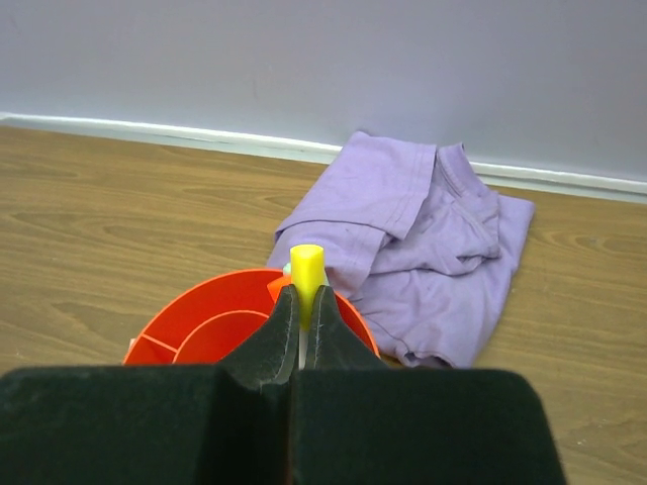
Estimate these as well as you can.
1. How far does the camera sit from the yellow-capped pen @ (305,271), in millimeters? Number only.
135
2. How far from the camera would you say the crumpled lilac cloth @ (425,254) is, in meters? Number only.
0.33
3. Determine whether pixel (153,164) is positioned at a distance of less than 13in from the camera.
nope
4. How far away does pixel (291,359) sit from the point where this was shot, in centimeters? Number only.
8
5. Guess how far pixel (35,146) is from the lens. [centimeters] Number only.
53
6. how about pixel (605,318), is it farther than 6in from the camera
yep
